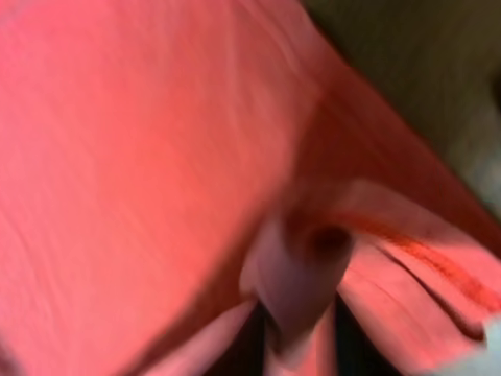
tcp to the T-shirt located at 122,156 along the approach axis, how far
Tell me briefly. 0.13 m more.
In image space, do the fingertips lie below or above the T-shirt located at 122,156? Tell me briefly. The fingertips appear below the T-shirt located at 122,156 in the picture.
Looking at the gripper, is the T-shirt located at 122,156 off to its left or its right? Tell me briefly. Left, judging by the image.
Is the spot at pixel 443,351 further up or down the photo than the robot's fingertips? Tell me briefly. The spot at pixel 443,351 is further down in the photo.
